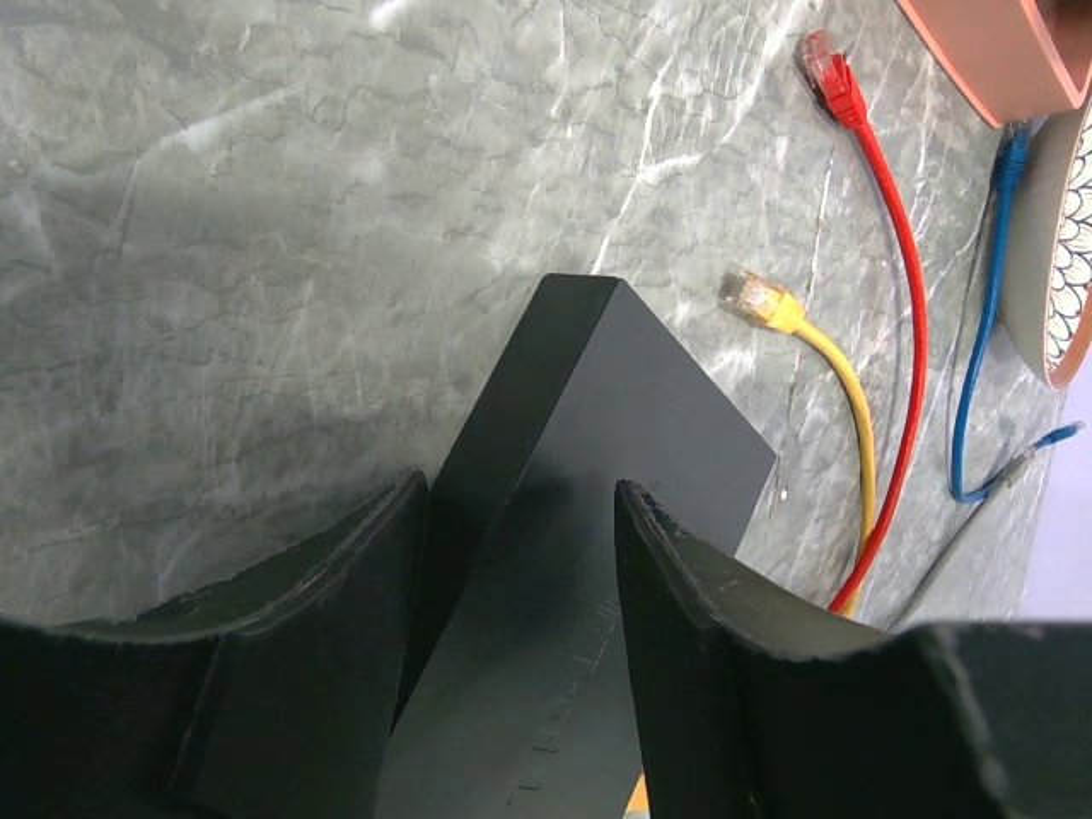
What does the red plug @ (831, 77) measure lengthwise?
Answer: Based on the photo, the length of the red plug @ (831, 77) is estimated at 1.6 inches.
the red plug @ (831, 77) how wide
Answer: The true width of the red plug @ (831, 77) is 0.6 inches.
